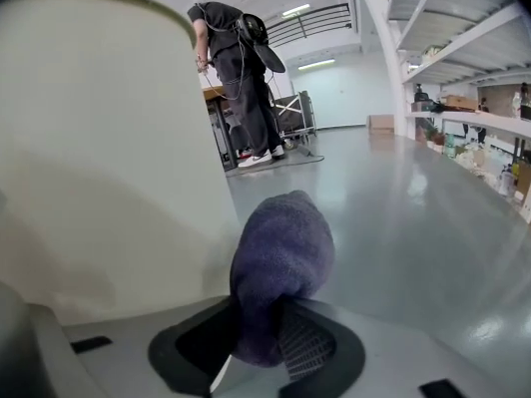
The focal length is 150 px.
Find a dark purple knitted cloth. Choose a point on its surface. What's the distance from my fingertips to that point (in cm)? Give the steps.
Where the fingertips would meet: pixel (245, 291), depth: about 10.7 cm
Dark purple knitted cloth: pixel (285, 251), depth: about 7.4 cm
Forward = object depth - fingertip depth = 7.4 - 10.7 = -3.3 cm
Right of the fingertips: about 2.3 cm
Down from the fingertips: about -3.7 cm
Straight-line distance = sqrt(forward^2 + right^2 + down^2) = sqrt((-3.3)^2 + 2.3^2 + (-3.7)^2) = 5.5 cm
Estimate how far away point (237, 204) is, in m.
0.623
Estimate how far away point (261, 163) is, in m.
1.217
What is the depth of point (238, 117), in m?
1.016
